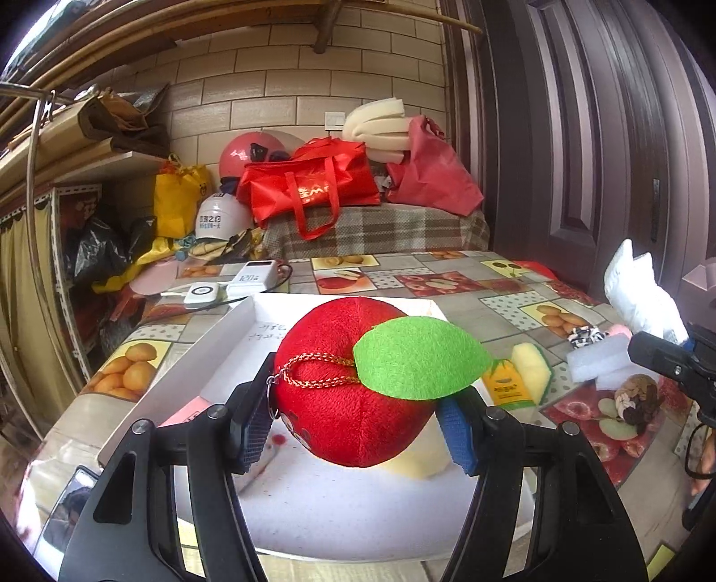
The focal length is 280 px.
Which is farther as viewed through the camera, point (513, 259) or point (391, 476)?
point (513, 259)

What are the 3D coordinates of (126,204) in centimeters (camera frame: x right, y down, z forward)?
(-96.7, -37.6, 83.0)

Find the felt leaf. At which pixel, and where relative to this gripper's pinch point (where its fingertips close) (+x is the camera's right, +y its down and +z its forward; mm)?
[421, 358], offset (20, -15, -52)

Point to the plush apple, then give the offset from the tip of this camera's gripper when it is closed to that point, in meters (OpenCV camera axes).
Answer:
(354, 385), offset (0.000, -0.006, -0.048)

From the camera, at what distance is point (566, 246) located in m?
0.735

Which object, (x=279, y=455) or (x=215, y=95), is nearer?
(x=279, y=455)

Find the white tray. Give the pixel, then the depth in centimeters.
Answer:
(233,331), 30.1 centimeters

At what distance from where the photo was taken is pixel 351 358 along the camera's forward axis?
0.293 feet

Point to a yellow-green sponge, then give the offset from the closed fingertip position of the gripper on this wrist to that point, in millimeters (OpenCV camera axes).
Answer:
(528, 367), offset (161, 34, 81)

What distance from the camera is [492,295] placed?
47.8cm

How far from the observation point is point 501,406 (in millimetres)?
185

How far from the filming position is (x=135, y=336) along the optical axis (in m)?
0.300

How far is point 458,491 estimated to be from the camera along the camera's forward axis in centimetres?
13.9

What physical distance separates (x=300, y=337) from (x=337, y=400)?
0.028 m

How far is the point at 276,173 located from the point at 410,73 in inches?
33.71

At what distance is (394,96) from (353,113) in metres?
0.385

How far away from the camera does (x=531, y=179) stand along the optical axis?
83.6 cm

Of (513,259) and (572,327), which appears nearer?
(572,327)

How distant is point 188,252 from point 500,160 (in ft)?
3.587

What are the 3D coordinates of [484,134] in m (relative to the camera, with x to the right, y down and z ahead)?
(0.491, -0.596, 0.828)

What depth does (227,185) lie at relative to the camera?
0.798 metres
